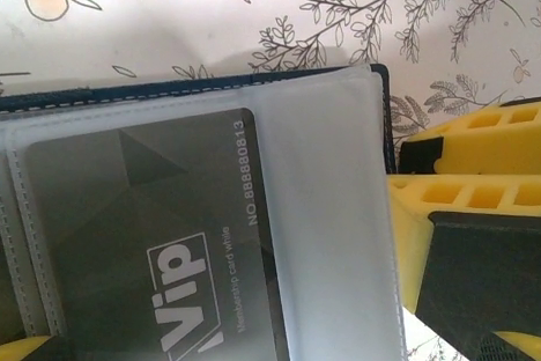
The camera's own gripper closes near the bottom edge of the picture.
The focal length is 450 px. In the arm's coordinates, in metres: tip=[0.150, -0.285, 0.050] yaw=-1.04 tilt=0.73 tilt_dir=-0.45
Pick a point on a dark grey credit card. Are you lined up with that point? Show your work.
Dark grey credit card: at (158, 260)
Where the gripper would land if lowered straight down: (208, 318)
Error right in the image ~ -0.013 m
Error up in the image ~ 0.017 m
Image right, in the arm's axes = (cos(yaw), sin(yaw)) = (cos(-1.04), sin(-1.04)) = (0.506, -0.862)
Image up, in the arm's axes = (-sin(yaw), cos(yaw)) = (0.862, 0.506)
Move = error right * image right + error up * image up = -0.013 * (0.506, -0.862) + 0.017 * (0.862, 0.506) = (0.008, 0.020) m
New position = tip + move = (0.150, -0.285) + (0.008, 0.020) = (0.158, -0.265) m
Length of the move = sqrt(0.008**2 + 0.020**2) = 0.022 m
Lined up (within 0.02 m)? 0.022 >= 0.02, so no
